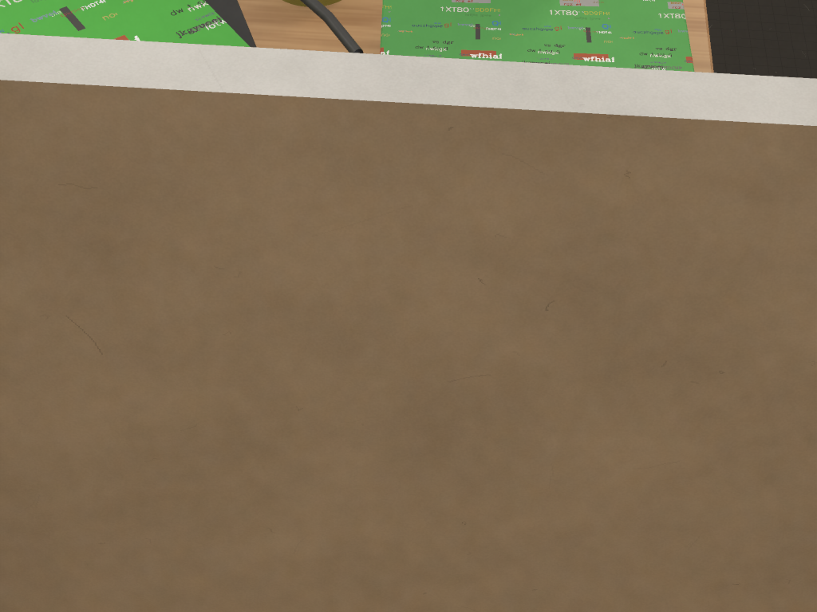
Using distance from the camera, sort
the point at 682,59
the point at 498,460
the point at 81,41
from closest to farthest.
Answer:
the point at 81,41 → the point at 498,460 → the point at 682,59

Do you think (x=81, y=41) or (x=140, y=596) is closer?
(x=81, y=41)

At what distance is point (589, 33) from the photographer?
883mm

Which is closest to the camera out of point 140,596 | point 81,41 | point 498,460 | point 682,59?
point 81,41

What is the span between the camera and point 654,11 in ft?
2.95

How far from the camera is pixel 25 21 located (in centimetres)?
84.1

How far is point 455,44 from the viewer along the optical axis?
2.868 ft

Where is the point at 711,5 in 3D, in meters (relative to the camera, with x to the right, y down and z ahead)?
(0.510, -0.507, 2.533)

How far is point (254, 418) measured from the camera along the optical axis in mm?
518

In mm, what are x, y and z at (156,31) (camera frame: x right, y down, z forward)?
(-140, -153, 837)

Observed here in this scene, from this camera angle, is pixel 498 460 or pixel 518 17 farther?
pixel 518 17

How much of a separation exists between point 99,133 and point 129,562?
0.748ft

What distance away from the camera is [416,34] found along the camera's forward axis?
879 millimetres

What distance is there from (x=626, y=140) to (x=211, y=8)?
0.49 m

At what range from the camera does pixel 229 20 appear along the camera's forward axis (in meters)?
0.87

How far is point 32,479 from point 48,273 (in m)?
0.12

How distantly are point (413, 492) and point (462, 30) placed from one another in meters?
0.41

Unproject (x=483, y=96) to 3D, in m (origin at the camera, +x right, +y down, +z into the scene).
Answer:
(0.020, -0.057, 0.410)

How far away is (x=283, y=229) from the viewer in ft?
1.47

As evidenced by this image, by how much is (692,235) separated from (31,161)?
0.19 m

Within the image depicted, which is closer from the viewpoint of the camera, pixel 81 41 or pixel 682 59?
pixel 81 41

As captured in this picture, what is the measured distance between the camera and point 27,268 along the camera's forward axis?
18.39 inches

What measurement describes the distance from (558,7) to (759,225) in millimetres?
491
